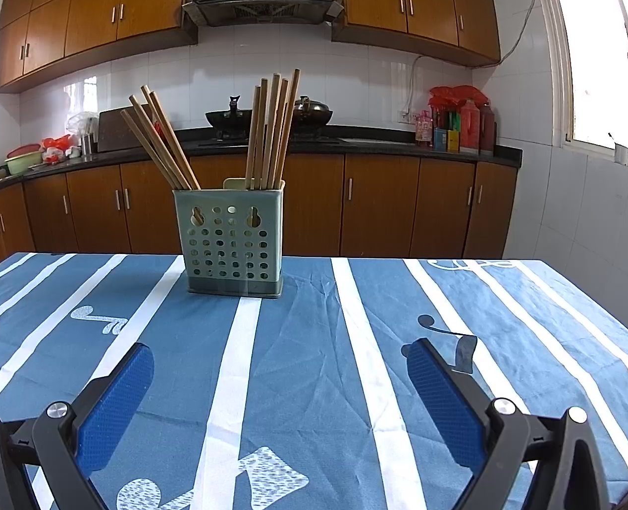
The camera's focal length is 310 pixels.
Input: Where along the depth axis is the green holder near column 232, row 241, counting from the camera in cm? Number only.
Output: 36.7
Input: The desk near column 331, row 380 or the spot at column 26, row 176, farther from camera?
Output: spot at column 26, row 176
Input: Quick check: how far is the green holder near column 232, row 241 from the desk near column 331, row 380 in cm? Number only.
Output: 20.2
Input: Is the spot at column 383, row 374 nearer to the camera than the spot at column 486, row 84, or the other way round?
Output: spot at column 383, row 374
